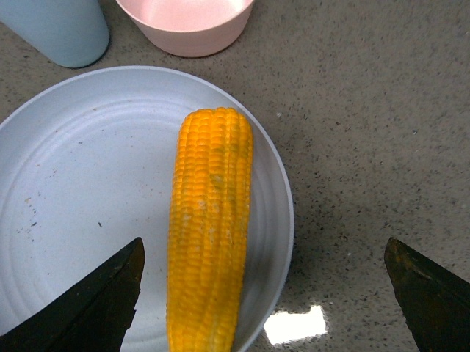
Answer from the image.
Question: Q: in the end effector's frame, how should the end effector translate to align with the blue cup at (67,29)?
A. right by 13 centimeters / up by 6 centimeters
B. left by 13 centimeters / up by 6 centimeters
C. left by 13 centimeters / down by 6 centimeters
D. right by 13 centimeters / down by 6 centimeters
Answer: B

Question: what's the in-plane offset to the pink bowl at (183,38) from the tool tip's line
A. left by 5 centimeters / down by 5 centimeters
B. right by 5 centimeters / up by 5 centimeters
C. left by 5 centimeters / up by 5 centimeters
D. right by 5 centimeters / down by 5 centimeters
Answer: C

Question: In which direction and by how much should the end effector translate sideways to align with the corn at (209,208)?
A. right by 2 centimeters
B. left by 2 centimeters
Answer: B

Question: What forward distance along the gripper's axis separates the fingertips from the blue cup at (67,29)?
A. 16 centimeters
B. 10 centimeters
C. 7 centimeters
Answer: A

Question: Distance the end effector must still advance to draw even with the corn at (209,208)?
A. 2 centimeters
B. 6 centimeters
C. 3 centimeters
Answer: B

